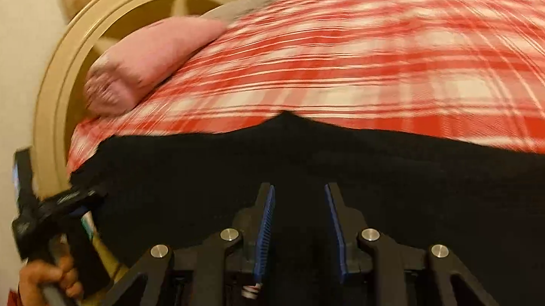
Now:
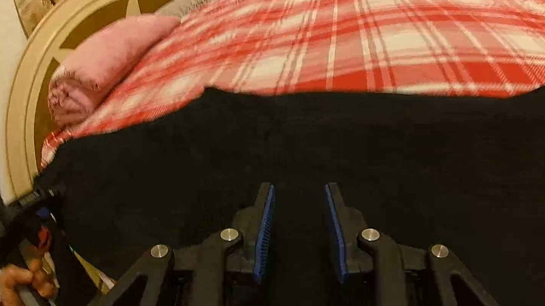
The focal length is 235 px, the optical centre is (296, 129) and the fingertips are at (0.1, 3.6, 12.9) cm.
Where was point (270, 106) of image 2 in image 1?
[343, 138]
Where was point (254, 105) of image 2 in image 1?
[327, 135]
